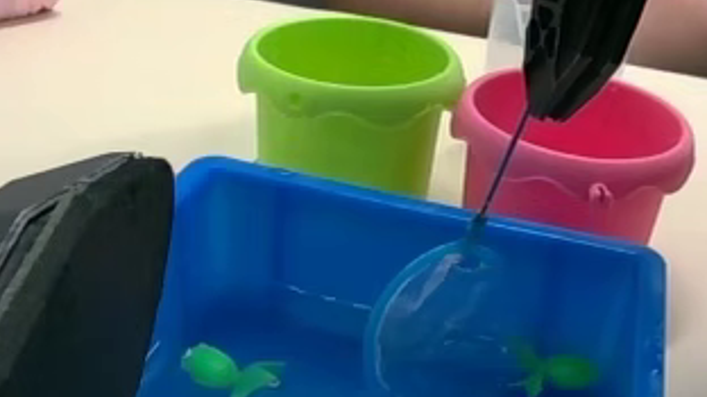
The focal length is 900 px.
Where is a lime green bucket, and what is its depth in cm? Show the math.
Pixel: (356, 91)
Edges: (237, 72), (439, 118)
Size in the image = √((439 - 237)² + (118 - 72)²) = 207 px
Real size ≈ 10.9 cm
Depth = focal length · real size / size in the image = 900 · 10.9 / 207 = 47.4 cm
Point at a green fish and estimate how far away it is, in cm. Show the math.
Pixel: (209, 368)
Edges: (182, 367), (271, 388)
Size in the image = √((271 - 182)² + (388 - 367)²) = 91 px
Real size ≈ 3.6 cm
Depth = focal length · real size / size in the image = 900 · 3.6 / 91 = 35.6 cm
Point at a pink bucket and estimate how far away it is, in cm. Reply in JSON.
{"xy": [597, 171], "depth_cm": 39.4}
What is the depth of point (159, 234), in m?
0.10
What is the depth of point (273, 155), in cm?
48.2
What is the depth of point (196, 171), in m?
0.37
